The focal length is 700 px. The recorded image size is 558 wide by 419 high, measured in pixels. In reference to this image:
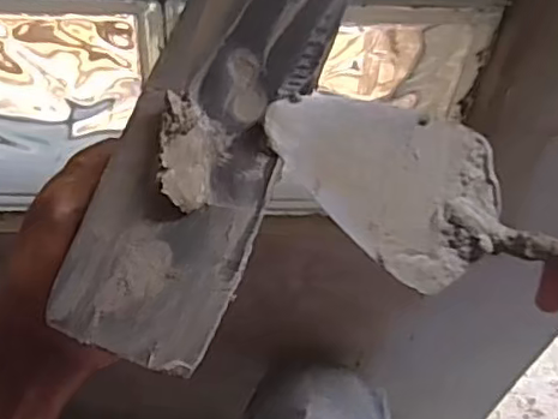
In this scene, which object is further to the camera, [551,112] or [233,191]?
[551,112]

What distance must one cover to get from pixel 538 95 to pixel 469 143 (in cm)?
13.4

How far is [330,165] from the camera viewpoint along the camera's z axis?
27.2cm

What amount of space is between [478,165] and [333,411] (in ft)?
1.13

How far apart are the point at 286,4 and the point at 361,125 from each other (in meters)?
0.06

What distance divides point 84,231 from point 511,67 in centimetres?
26.1

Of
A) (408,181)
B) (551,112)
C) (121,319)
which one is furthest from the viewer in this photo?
(551,112)

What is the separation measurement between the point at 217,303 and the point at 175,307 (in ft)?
0.05

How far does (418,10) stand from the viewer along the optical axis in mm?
381

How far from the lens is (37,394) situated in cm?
29.3

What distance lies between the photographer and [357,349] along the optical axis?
0.67 metres

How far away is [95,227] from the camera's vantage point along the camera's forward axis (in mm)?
249

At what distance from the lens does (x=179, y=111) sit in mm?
247

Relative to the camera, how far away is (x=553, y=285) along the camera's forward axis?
12.06 inches

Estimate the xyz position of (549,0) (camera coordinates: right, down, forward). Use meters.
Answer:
(0.134, -0.104, 0.357)

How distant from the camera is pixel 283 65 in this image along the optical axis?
0.26 metres

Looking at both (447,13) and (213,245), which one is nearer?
(213,245)

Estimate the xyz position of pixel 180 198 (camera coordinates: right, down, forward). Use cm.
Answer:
(-3.5, -0.4, 24.7)

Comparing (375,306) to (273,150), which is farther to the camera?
(375,306)

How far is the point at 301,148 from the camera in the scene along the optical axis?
0.26m

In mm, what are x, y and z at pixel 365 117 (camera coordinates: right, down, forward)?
(34, -36, 278)

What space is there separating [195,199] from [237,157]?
0.02m

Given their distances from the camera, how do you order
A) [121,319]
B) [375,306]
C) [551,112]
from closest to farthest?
[121,319] → [551,112] → [375,306]
